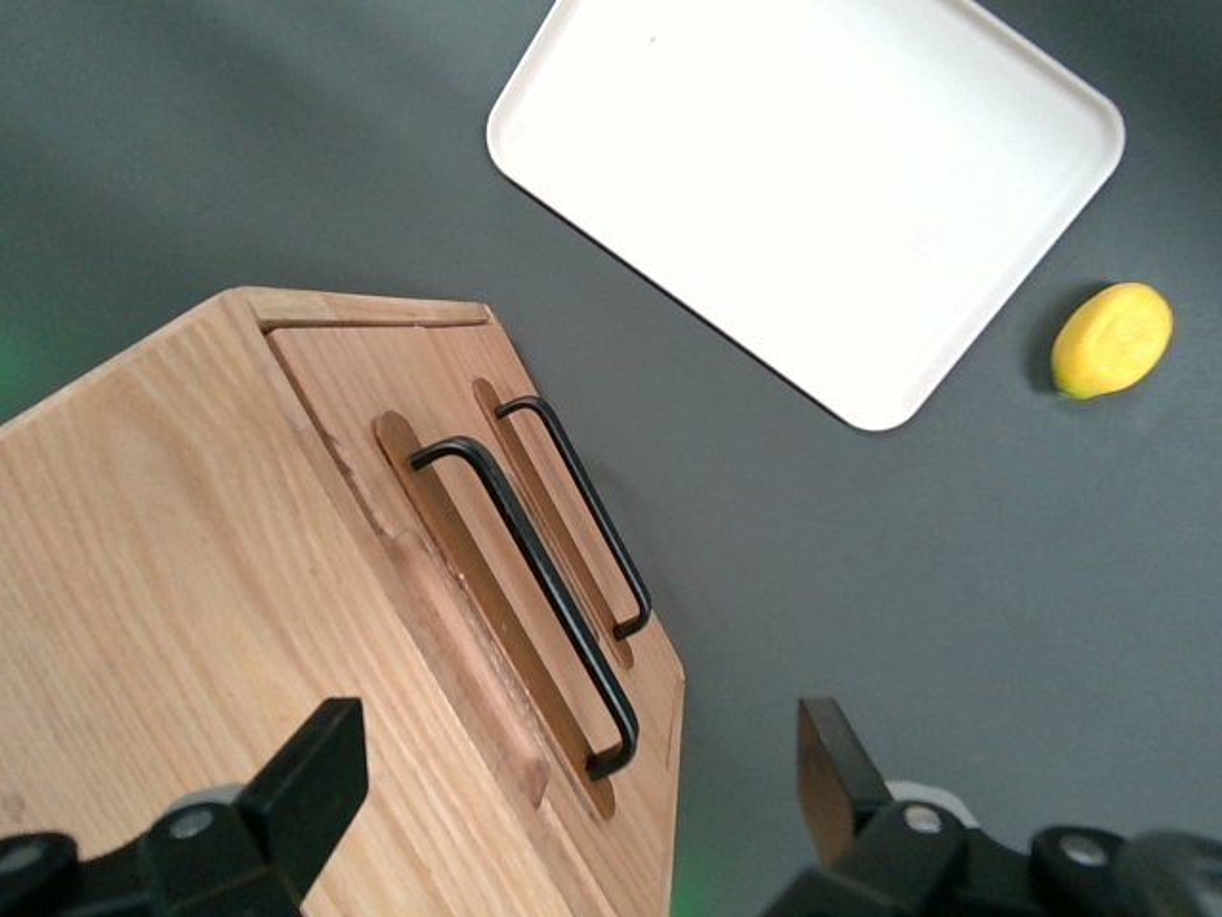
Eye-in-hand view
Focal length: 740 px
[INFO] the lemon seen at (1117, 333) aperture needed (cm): 6
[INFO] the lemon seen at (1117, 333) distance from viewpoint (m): 0.48
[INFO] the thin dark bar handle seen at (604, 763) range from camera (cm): 32
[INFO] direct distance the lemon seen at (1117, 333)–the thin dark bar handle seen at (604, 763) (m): 0.43
